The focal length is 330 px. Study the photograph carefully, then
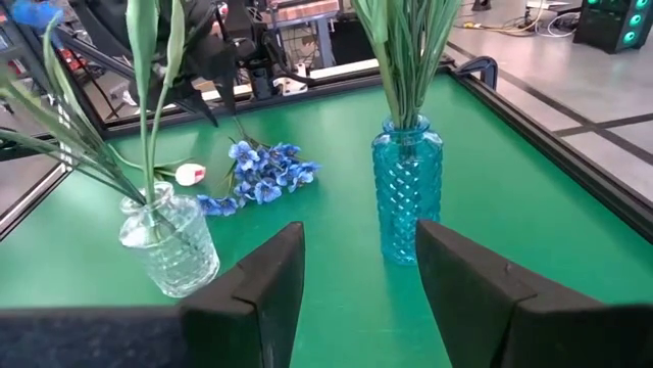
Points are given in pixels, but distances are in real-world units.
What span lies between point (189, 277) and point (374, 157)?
0.658 feet

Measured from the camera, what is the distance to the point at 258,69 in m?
0.639

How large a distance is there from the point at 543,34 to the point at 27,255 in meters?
3.989

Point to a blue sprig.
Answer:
[259,175]

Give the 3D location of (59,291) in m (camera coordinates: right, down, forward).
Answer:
(-0.292, 0.120, 0.361)

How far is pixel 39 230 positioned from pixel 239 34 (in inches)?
17.06

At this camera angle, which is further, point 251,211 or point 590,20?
point 590,20

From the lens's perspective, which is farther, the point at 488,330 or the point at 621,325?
the point at 488,330

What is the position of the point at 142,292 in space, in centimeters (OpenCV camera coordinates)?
(-18.8, 11.3, 33.8)

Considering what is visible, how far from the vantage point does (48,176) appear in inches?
23.67

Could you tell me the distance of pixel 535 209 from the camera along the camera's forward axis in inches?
13.33

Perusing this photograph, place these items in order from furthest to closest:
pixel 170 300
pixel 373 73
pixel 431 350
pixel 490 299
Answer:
1. pixel 373 73
2. pixel 170 300
3. pixel 431 350
4. pixel 490 299

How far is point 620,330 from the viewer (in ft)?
0.129

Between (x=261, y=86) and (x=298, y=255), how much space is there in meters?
0.626

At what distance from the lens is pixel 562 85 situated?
88.46 inches

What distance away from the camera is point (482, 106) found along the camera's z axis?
0.539 meters

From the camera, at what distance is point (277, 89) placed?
0.693 m

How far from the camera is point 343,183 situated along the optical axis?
0.435 meters
